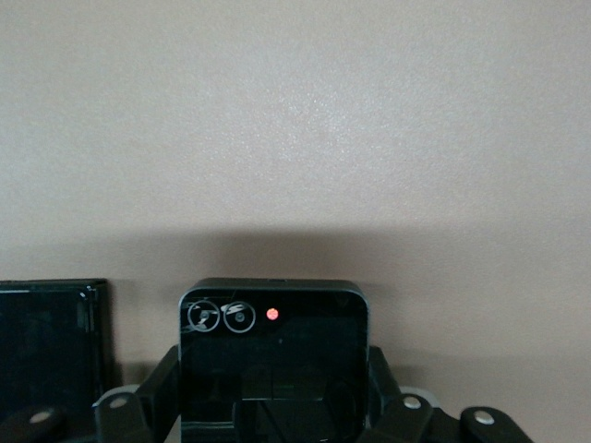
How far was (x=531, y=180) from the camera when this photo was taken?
141 millimetres

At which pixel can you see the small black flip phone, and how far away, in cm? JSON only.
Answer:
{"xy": [272, 360], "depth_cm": 13.0}

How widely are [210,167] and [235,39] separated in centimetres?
5.0

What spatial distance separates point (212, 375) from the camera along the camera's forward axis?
13.0cm

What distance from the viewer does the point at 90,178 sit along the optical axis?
14.3 centimetres

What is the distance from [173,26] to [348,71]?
7.0cm

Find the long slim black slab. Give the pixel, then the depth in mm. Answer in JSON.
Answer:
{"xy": [46, 355], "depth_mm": 138}

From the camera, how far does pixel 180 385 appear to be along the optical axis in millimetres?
129

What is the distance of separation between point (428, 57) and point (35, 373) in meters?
0.20

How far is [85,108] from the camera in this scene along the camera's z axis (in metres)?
0.14

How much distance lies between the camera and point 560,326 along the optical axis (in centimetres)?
14.6

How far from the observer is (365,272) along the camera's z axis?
0.14m

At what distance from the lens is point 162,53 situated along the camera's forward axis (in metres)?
0.14

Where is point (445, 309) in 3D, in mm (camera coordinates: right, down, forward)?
(60, 34, 146)

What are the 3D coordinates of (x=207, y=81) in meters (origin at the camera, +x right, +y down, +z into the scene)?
(-0.036, -0.056, 0.139)

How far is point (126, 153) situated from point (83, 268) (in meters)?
0.05
